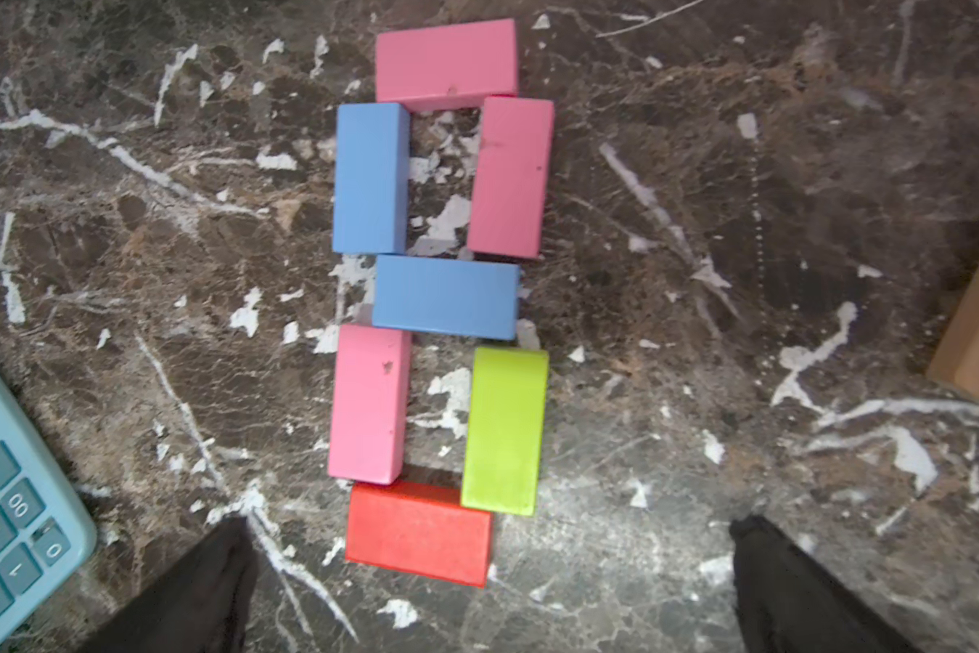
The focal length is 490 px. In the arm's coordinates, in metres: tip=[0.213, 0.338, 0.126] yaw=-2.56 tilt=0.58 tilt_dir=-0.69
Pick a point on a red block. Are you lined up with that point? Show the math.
Red block: at (411, 528)
Going straight down, the gripper lands at: (542, 428)
Offset right in the picture ≈ -0.055 m
Offset up in the picture ≈ -0.040 m
Picture right, in the arm's axes = (cos(yaw), sin(yaw)) = (cos(-2.56), sin(-2.56)) = (-0.836, -0.549)
Picture up, in the arm's axes = (-sin(yaw), cos(yaw)) = (0.549, -0.836)
Move = offset right × picture right + offset up × picture up = -0.055 × (-0.836, -0.549) + (-0.040) × (0.549, -0.836) = (0.024, 0.064) m
Goal = tip + move = (0.213, 0.338) + (0.024, 0.064) = (0.237, 0.402) m
Length of the move = √(0.024² + 0.064²) = 0.068 m
Lined up (within 0.02 m)? 0.068 ≥ 0.02, so no
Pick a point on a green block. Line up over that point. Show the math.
Green block: at (503, 425)
Going straight down, the gripper lands at: (542, 428)
Offset right in the picture ≈ -0.016 m
Offset up in the picture ≈ 0.001 m
Picture right, in the arm's axes = (cos(yaw), sin(yaw)) = (cos(-2.56), sin(-2.56)) = (-0.836, -0.549)
Picture up, in the arm's axes = (-sin(yaw), cos(yaw)) = (0.549, -0.836)
Move = offset right × picture right + offset up × picture up = -0.016 × (-0.836, -0.549) + 0.001 × (0.549, -0.836) = (0.014, 0.008) m
Goal = tip + move = (0.213, 0.338) + (0.014, 0.008) = (0.227, 0.346) m
Length of the move = √(0.014² + 0.008²) = 0.016 m
Lined up before moving (within 0.02 m)? 0.016 < 0.02, so yes
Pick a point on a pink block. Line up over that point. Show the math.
Pink block: at (440, 68)
Going straight down, the gripper lands at: (542, 428)
Offset right in the picture ≈ -0.042 m
Offset up in the picture ≈ 0.138 m
Picture right, in the arm's axes = (cos(yaw), sin(yaw)) = (cos(-2.56), sin(-2.56)) = (-0.836, -0.549)
Picture up, in the arm's axes = (-sin(yaw), cos(yaw)) = (0.549, -0.836)
Move = offset right × picture right + offset up × picture up = -0.042 × (-0.836, -0.549) + 0.138 × (0.549, -0.836) = (0.111, -0.092) m
Goal = tip + move = (0.213, 0.338) + (0.111, -0.092) = (0.324, 0.246) m
Length of the move = √(0.111² + (-0.092)²) = 0.144 m
Lined up before moving (within 0.02 m)? 0.144 ≥ 0.02, so no
